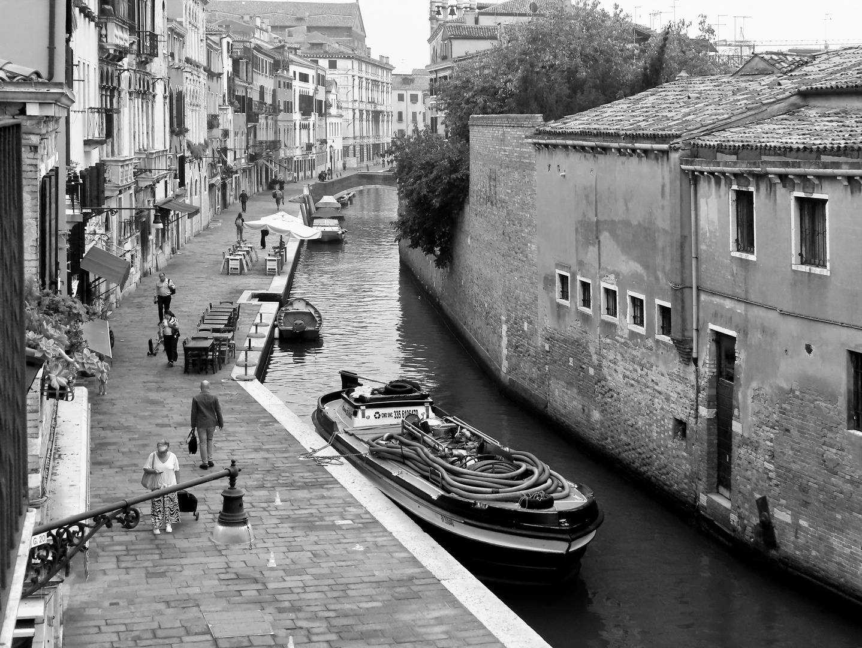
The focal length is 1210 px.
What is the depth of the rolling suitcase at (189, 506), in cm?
1496.9
